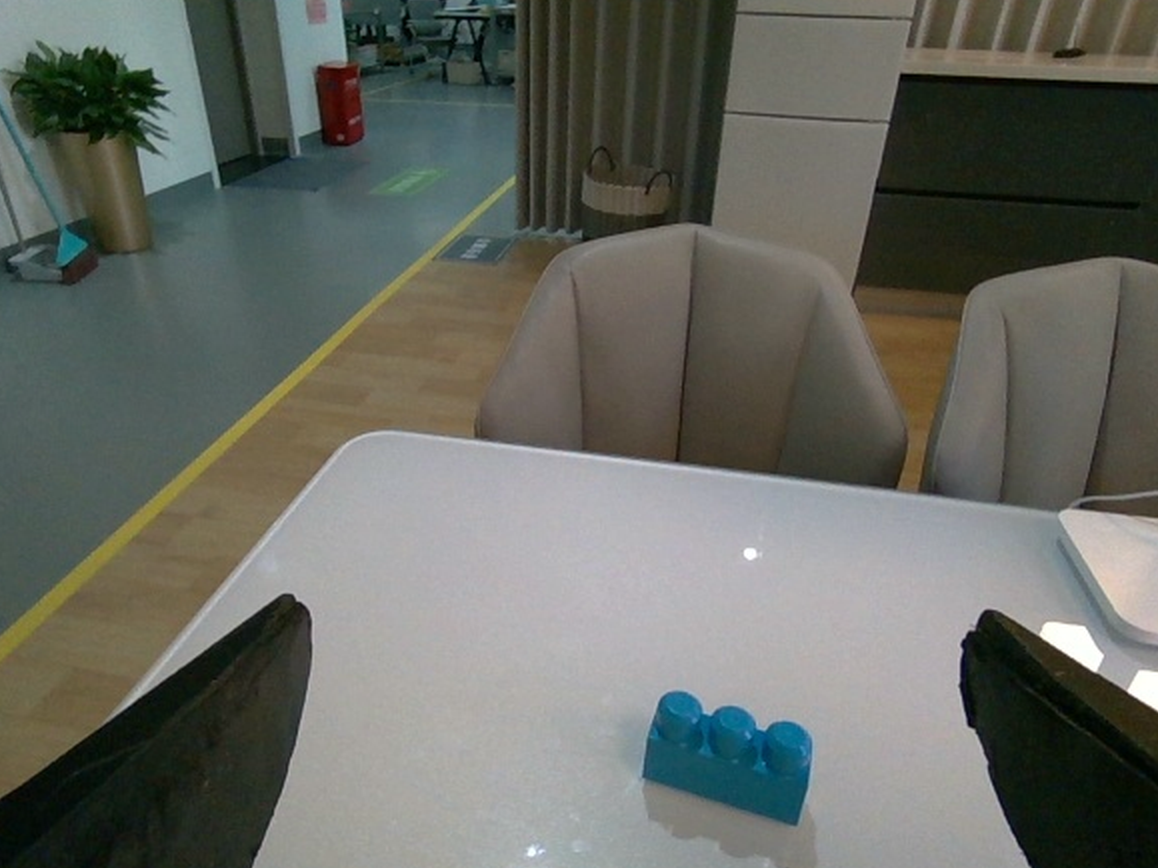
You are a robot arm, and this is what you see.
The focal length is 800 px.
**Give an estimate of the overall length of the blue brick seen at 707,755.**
9.0 centimeters.

